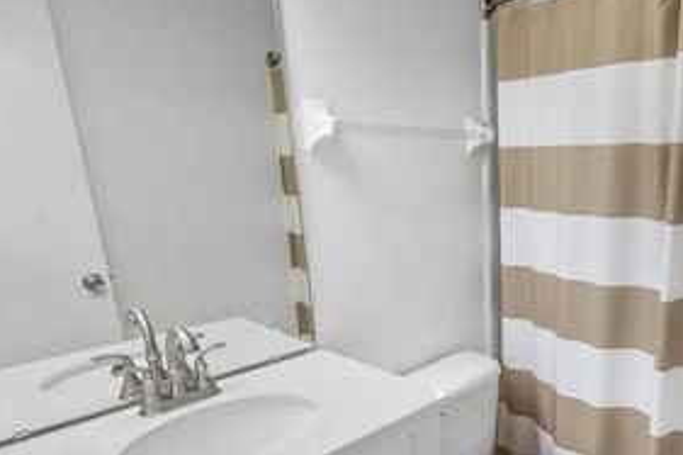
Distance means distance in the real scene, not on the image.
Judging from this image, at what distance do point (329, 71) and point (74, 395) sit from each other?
37.5 inches

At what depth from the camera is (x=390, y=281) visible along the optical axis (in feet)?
5.35

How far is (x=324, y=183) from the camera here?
4.98ft

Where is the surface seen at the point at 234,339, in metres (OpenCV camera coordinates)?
(-0.24, 0.29, 1.41)

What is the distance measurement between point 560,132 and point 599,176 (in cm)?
20

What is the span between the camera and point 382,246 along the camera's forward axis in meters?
1.61

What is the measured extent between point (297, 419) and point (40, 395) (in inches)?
18.9

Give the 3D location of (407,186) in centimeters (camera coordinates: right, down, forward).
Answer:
(23, -12, 166)

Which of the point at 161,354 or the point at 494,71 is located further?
the point at 494,71

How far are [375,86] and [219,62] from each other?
0.40m

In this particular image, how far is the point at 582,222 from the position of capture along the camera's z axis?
147 cm

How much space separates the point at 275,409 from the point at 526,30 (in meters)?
1.32

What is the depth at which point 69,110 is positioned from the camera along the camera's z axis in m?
1.26

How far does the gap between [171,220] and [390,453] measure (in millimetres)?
719

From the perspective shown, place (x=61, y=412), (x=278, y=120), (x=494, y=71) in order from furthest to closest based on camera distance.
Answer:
(x=494, y=71), (x=278, y=120), (x=61, y=412)

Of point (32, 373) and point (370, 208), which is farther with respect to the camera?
point (370, 208)

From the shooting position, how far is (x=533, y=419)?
1734mm

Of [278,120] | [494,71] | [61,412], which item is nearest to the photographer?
[61,412]

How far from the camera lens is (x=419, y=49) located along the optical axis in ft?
5.44

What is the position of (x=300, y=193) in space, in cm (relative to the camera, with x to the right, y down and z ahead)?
(-8, -7, 148)

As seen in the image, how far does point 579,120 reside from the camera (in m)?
1.47

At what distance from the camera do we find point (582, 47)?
146 centimetres

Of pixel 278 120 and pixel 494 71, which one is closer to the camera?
pixel 278 120
